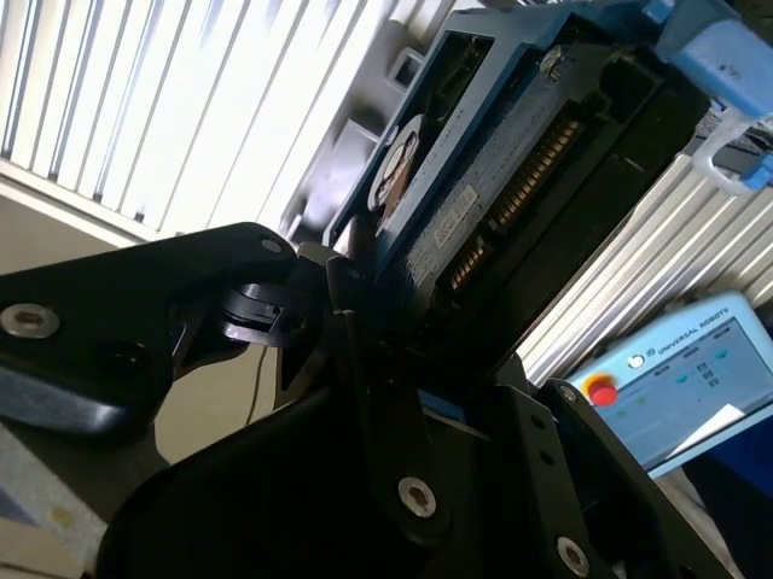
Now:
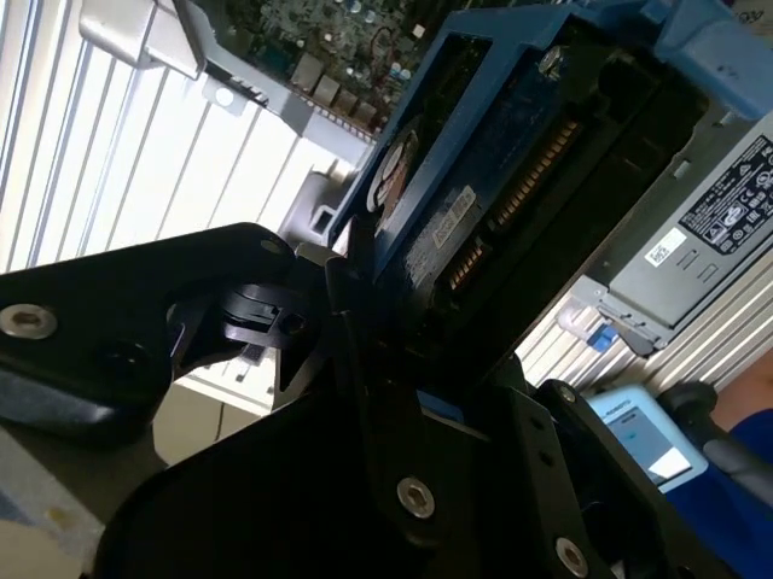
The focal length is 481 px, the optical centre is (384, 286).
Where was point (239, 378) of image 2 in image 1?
hidden
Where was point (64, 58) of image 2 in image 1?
out of view
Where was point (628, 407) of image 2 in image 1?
[724, 317]
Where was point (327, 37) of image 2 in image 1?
out of view
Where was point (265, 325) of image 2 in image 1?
on the gripper
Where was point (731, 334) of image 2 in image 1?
out of view
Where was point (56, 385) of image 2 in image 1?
on the gripper
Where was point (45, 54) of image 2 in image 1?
out of view
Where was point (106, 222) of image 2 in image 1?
[148, 86]
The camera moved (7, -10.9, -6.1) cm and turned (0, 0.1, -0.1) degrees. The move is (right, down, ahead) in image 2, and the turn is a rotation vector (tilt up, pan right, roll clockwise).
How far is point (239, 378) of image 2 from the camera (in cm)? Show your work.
Same point in image 1: hidden, so can't triangulate
Estimated depth: about 56.5 cm
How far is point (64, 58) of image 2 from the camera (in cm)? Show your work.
Same point in image 1: out of view, so can't triangulate
Estimated depth: about 39.1 cm
